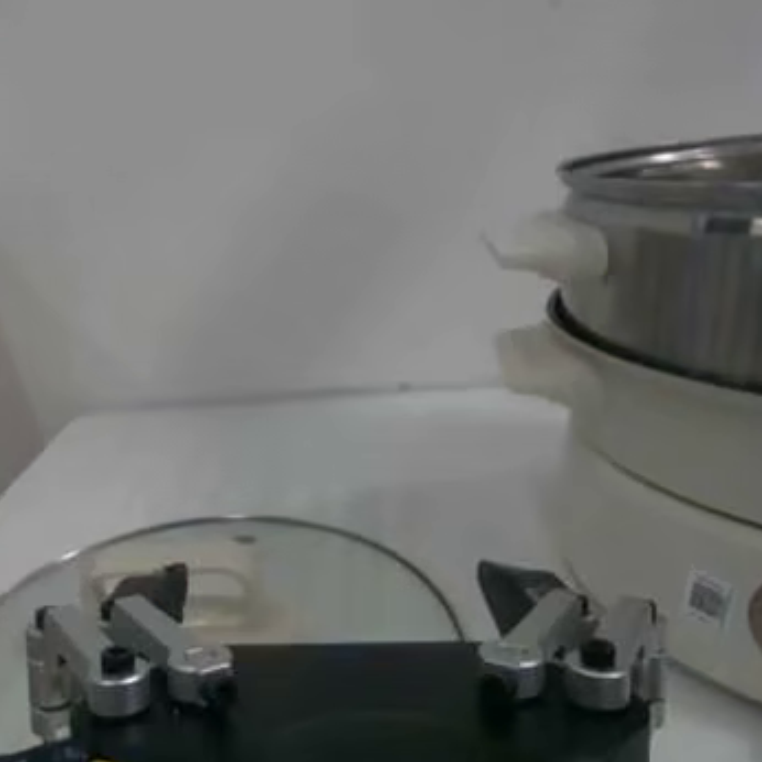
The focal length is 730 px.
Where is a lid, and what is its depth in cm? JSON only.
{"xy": [294, 582], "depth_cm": 42.8}
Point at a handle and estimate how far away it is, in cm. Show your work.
Position in the image: (558, 247)
Endpoints: (487, 247), (606, 247)
Size in pixels = 606 - 487 = 119 px
Actual size ~ 5.1 cm
Distance from the camera = focal length * actual size / size in pixels = 730 * 5.1 / 119 = 31.3 cm
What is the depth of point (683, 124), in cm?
59.5
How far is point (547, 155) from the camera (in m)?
0.62
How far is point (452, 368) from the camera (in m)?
0.69
